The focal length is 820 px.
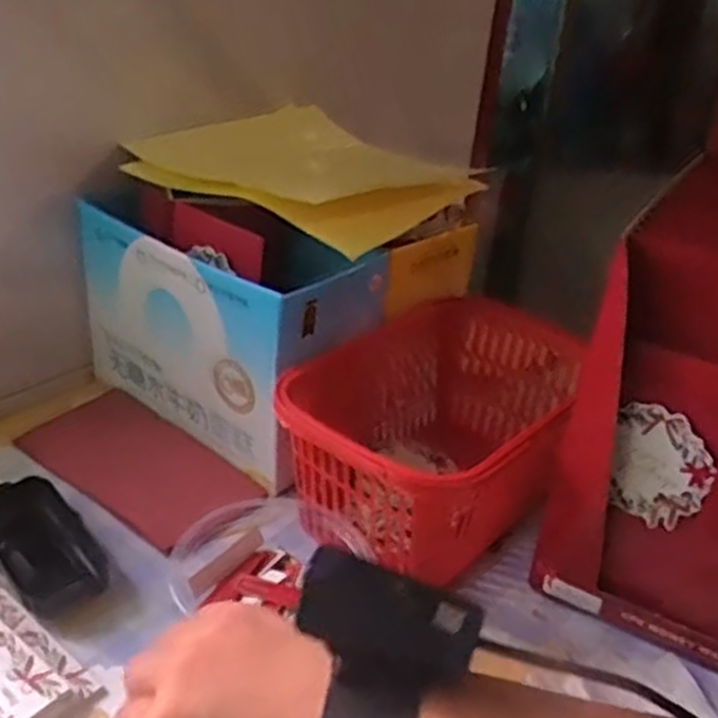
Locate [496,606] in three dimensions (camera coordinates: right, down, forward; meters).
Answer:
(0.087, 0.158, 0.519)

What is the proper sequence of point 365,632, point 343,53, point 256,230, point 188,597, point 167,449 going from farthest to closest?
point 343,53, point 167,449, point 256,230, point 188,597, point 365,632

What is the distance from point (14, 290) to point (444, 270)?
0.33 m

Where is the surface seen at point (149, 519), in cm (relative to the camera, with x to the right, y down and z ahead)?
(-14.2, 10.8, 55.3)

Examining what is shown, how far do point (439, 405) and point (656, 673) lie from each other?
258 millimetres

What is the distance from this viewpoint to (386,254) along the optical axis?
57.6cm

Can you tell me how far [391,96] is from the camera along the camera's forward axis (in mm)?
1268

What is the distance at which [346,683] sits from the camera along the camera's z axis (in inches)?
12.46

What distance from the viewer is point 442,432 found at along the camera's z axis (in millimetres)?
656

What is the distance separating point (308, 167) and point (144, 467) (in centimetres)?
25.8

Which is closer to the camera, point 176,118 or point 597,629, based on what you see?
point 597,629

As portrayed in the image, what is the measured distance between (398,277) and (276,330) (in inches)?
5.22

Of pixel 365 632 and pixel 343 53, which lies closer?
pixel 365 632

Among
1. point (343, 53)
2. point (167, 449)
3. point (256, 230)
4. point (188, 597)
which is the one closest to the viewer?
point (188, 597)

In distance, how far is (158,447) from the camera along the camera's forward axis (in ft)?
2.05

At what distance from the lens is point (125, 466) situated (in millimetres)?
602

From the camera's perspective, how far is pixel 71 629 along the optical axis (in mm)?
470

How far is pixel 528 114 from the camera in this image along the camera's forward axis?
58.72 inches

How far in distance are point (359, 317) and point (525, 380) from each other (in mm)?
148

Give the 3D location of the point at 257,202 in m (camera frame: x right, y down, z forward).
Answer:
(-0.067, -0.104, 0.542)

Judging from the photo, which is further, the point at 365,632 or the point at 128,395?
the point at 128,395

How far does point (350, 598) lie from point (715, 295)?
23.3cm

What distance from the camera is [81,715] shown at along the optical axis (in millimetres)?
418
